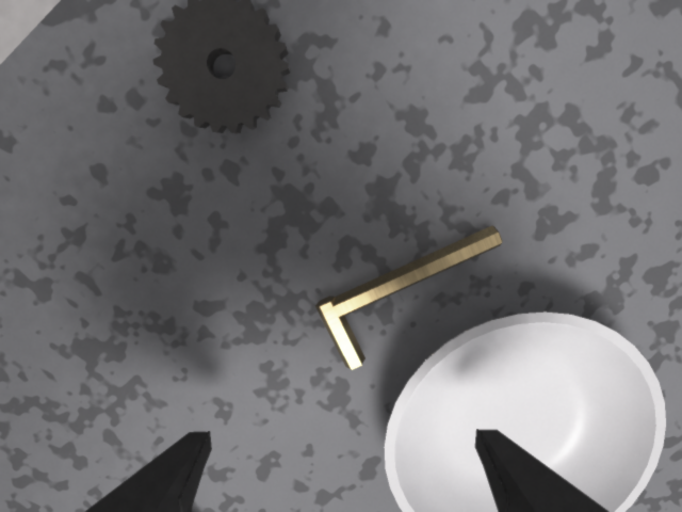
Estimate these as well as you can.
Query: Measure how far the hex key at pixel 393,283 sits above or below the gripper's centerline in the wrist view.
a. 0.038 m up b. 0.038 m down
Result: a.
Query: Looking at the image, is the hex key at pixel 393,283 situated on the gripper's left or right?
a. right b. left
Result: a.
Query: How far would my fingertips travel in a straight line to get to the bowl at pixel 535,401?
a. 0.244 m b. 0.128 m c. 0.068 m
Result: c.
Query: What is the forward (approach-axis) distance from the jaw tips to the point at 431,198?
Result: 0.028 m.
